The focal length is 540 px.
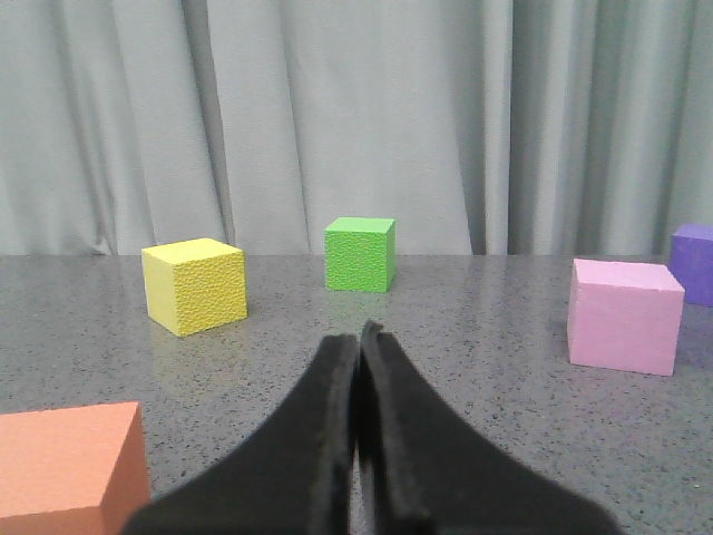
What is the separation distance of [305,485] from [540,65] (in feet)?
2.107

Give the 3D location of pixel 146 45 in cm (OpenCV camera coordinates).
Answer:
(-22.7, -21.2, 59.2)

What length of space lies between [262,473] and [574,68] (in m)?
0.645

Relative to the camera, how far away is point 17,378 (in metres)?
0.368

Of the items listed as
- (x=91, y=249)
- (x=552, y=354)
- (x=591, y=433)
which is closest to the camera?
(x=591, y=433)

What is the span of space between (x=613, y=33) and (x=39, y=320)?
65.4 cm

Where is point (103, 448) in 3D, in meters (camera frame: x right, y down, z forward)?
(-0.087, 0.070, 0.187)

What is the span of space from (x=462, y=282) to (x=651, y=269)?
0.630 ft

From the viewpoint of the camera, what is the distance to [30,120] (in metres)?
0.636

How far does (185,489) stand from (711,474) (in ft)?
0.953

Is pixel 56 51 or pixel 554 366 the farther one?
pixel 56 51

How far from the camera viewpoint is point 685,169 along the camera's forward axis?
0.654m

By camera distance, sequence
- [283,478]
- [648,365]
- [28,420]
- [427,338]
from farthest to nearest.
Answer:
1. [427,338]
2. [648,365]
3. [28,420]
4. [283,478]

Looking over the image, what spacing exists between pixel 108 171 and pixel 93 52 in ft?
0.430

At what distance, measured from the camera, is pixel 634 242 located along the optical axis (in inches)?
25.76

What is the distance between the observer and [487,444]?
2.96 inches

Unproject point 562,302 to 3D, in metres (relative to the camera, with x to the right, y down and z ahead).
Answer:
(0.184, 0.054, 0.493)

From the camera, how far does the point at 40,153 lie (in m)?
0.647

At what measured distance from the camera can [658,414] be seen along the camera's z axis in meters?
0.317

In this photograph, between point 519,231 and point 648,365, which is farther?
point 519,231

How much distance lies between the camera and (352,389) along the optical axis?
0.105 metres

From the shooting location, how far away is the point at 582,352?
1.228ft
